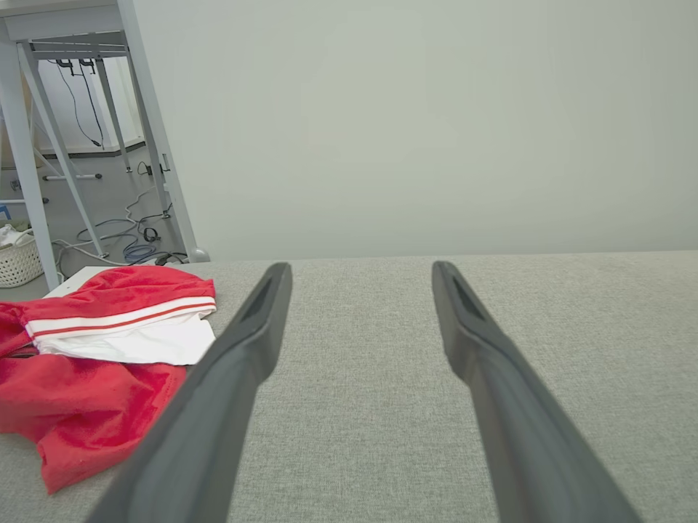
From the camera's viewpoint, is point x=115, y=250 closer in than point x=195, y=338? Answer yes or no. No.
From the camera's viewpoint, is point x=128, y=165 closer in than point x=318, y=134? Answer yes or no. No.
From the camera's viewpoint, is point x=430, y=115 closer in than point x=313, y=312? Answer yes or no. No.
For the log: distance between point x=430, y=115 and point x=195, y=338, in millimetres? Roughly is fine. It's about 497mm.
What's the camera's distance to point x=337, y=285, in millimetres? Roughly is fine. Approximately 417mm.
